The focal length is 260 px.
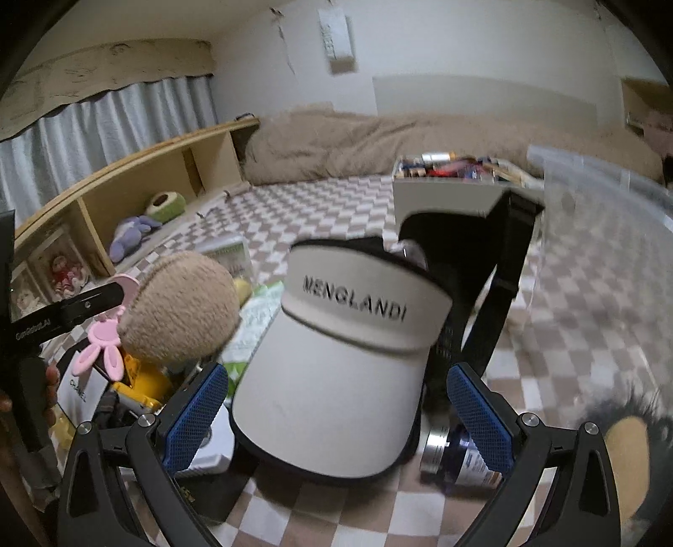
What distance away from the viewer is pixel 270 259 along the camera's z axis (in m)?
0.51

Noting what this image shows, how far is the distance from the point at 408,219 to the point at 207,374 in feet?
0.99

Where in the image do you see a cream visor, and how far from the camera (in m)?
(349,337), 0.167 m

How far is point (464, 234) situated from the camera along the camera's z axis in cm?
25.5

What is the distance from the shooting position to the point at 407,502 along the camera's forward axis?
14.6 cm

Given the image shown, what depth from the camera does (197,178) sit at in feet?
3.36

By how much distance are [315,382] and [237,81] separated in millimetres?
1516

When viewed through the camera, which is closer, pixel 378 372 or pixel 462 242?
pixel 378 372

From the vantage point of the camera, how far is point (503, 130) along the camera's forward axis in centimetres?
65.2

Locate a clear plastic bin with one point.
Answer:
(610, 202)

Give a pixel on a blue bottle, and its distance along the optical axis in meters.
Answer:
(463, 459), 0.134 meters

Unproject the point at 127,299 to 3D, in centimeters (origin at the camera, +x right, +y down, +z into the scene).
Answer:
(-38.4, 1.8, 35.8)

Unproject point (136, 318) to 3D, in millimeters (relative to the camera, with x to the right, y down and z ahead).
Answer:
(-202, 29, 202)

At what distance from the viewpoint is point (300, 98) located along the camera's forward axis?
3.275 ft

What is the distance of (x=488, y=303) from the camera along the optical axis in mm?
180

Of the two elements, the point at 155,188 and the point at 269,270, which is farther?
the point at 155,188

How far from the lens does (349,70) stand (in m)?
0.86

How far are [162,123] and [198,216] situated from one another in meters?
0.60

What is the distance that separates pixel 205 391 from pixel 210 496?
141mm

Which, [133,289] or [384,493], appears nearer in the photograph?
[384,493]
